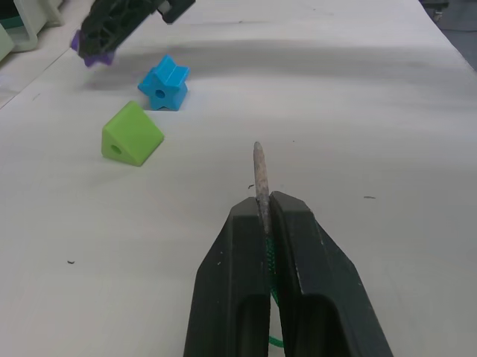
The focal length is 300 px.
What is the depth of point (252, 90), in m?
0.236
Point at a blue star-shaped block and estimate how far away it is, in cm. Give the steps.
Location: (162, 85)
Opposite edges: (151, 106), (182, 67)
Size in the image = sqrt((182 - 151)^2 + (106 - 67)^2) = 50 px
Physical size: about 3.8 cm
Depth = focal length * physical size / size in the image = 300 * 3.8 / 50 = 22.8 cm
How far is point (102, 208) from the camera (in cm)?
17.0
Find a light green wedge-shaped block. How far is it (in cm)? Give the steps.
Location: (131, 137)
Opposite edges: (110, 158), (149, 119)
Size in the image = sqrt((149 - 110)^2 + (158 - 119)^2) = 55 px
Physical size: about 3.6 cm
Depth = focal length * physical size / size in the image = 300 * 3.6 / 55 = 19.6 cm
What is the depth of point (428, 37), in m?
0.273
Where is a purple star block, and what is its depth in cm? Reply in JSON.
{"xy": [105, 59], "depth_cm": 23.6}
